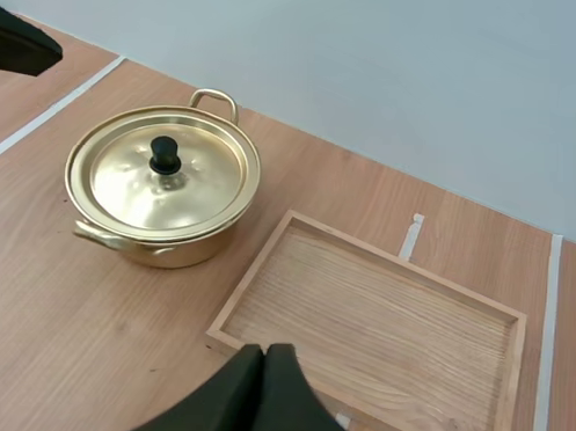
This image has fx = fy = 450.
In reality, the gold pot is 0.16 meters wide.
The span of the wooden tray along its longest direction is 0.26 meters.
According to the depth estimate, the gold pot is 0.39 meters from the camera.
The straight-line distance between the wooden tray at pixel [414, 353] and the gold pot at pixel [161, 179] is 0.28 meters.
